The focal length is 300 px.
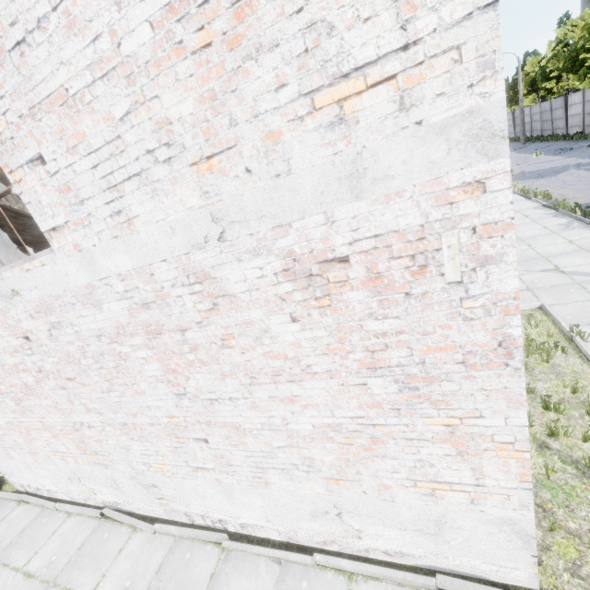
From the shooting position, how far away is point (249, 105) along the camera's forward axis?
1929 mm

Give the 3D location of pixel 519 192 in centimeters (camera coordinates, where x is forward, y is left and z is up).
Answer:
(1655, -1259, 577)

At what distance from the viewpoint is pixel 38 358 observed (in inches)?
165

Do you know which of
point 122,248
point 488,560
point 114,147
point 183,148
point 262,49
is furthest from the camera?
point 488,560

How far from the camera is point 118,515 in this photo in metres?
5.56

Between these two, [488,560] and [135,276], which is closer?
[135,276]

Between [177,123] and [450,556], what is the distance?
5.08 metres

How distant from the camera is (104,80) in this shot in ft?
7.05

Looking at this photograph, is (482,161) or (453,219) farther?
(453,219)

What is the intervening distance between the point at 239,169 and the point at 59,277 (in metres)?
2.60

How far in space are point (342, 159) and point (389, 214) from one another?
47 centimetres

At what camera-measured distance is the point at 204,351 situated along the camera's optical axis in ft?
10.1

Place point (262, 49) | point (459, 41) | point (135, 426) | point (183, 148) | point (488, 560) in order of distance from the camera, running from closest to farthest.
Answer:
1. point (459, 41)
2. point (262, 49)
3. point (183, 148)
4. point (488, 560)
5. point (135, 426)

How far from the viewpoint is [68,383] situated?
425 centimetres

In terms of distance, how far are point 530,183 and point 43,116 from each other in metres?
23.2

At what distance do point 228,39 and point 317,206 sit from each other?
44.5 inches

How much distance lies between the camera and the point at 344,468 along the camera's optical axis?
3.23 meters

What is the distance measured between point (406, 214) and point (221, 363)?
89.2 inches

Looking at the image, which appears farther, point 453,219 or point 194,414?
point 194,414

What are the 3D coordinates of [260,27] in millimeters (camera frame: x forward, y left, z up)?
(1728, 202, 1568)

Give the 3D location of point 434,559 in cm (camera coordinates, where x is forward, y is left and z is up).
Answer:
(345, -163, -309)

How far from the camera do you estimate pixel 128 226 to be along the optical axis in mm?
2668

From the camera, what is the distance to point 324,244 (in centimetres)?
219
